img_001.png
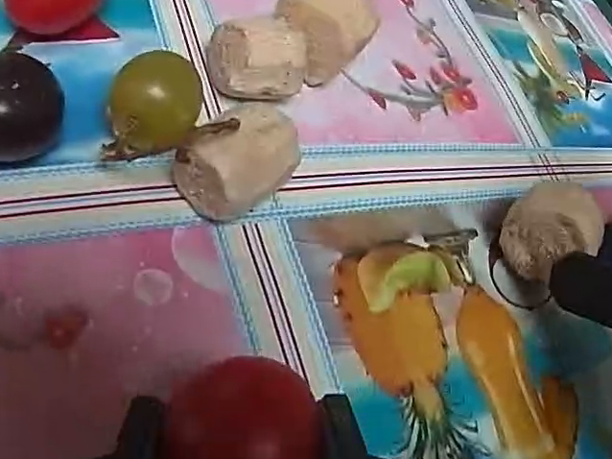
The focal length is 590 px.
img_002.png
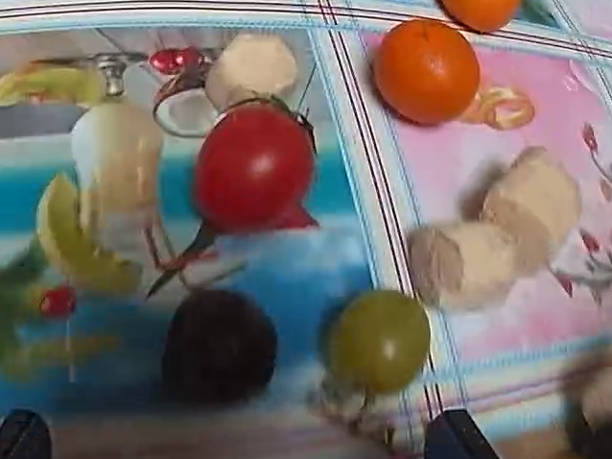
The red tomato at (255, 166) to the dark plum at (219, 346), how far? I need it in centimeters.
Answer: As the crow flies, the red tomato at (255, 166) to the dark plum at (219, 346) is 4.5cm.
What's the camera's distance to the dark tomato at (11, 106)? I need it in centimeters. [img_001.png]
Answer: The distance between the lens and the dark tomato at (11, 106) is 12.7cm.
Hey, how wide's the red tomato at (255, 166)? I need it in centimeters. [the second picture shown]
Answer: The breadth of the red tomato at (255, 166) is about 3.1cm.
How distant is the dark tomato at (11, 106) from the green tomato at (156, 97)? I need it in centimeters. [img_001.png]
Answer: The 3D distance between the green tomato at (156, 97) and the dark tomato at (11, 106) comes to 3.6cm.
